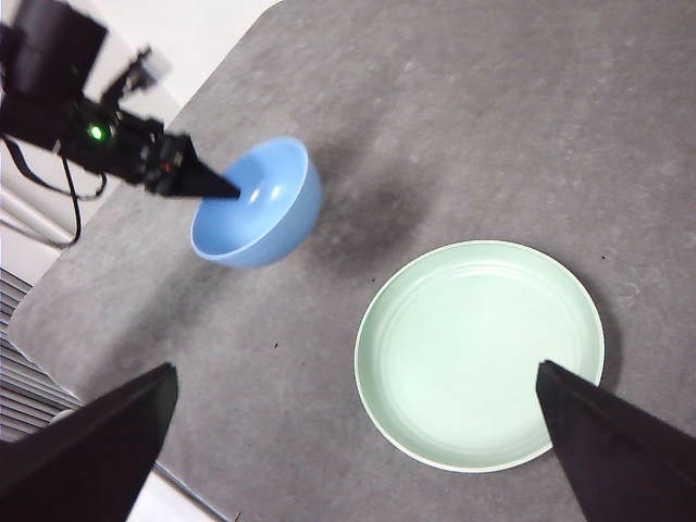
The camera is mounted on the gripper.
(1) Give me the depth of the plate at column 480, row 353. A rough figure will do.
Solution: 405 millimeters
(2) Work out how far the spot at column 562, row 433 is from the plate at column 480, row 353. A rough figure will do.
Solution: 305 millimeters
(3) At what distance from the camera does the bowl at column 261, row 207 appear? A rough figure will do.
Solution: 510 millimeters
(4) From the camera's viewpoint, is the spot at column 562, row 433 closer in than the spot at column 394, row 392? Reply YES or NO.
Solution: YES
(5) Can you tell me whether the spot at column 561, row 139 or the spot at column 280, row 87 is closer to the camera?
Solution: the spot at column 561, row 139
